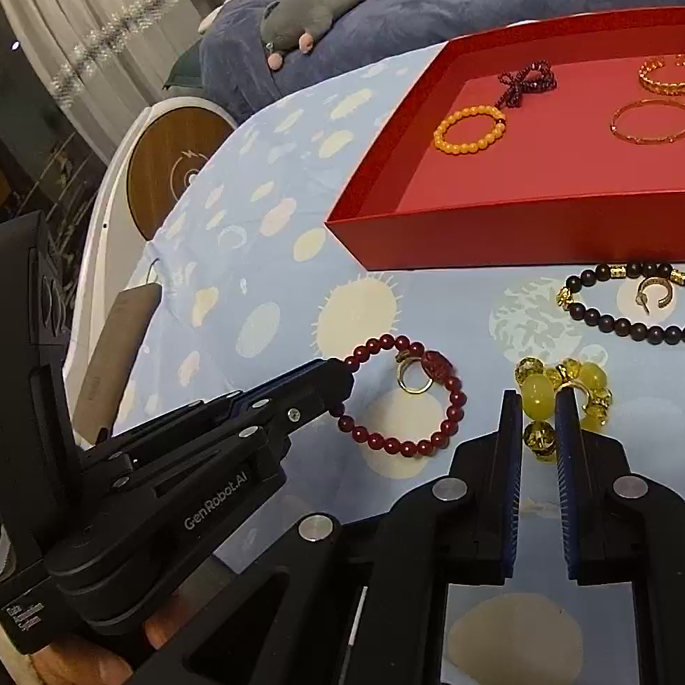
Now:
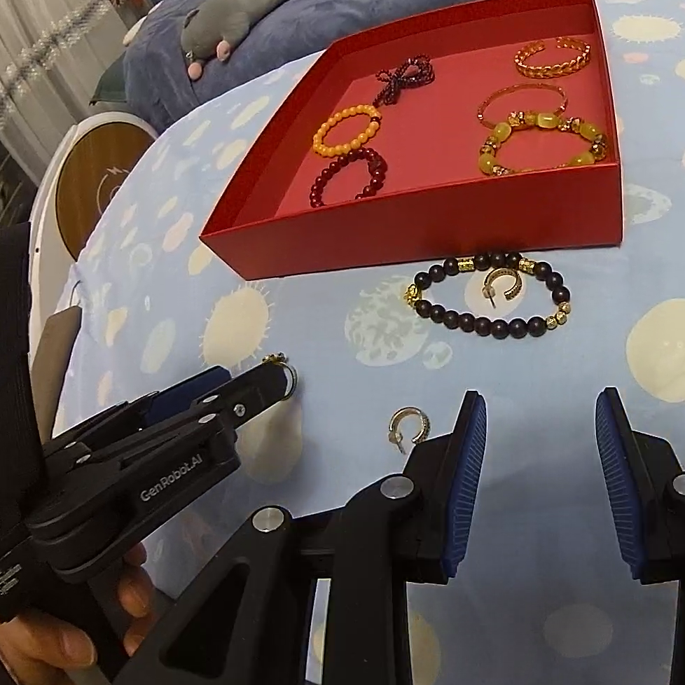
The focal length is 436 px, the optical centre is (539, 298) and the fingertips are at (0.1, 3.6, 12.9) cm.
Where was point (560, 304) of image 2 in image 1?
out of view
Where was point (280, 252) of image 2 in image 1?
[411, 245]
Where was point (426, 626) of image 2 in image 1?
[560, 614]
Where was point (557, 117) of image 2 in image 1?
out of view
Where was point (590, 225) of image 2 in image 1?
out of view
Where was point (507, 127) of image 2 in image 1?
[642, 141]
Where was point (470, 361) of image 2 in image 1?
[626, 364]
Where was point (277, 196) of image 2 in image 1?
[399, 189]
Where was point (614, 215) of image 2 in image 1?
out of view
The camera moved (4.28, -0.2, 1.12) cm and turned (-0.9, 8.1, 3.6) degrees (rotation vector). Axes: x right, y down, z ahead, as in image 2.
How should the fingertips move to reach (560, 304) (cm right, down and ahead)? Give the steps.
Same point in image 1: out of view, so can't triangulate
Estimated depth ≈ 18.8 cm
Right of the camera = (x - centre x) × depth / focal length = (560 - 539) × 18.8 / 436 = 0.9 cm
Down from the camera = (y - centre y) × depth / focal length = (304 - 298) × 18.8 / 436 = 0.3 cm
Offset = (right, down, depth) - fingertips = (0.9, 0.3, 18.8) - (0.1, 3.6, 12.9) = (0.8, -3.3, 5.9) cm
Would closing now pinch that exact spot? no
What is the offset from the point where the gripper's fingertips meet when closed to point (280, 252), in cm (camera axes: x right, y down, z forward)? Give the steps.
Same point in image 1: (411, 245)
Lens distortion: too large to triangulate
Estimated depth ≈ 21.0 cm
Right of the camera ≈ -14.4 cm
Down from the camera ≈ -2.6 cm
Offset = (right, down, depth) - fingertips = (-14.4, -2.6, 21.0) - (0.1, 3.6, 12.9) = (-14.5, -6.2, 8.1) cm
Would closing now pinch that exact spot? no
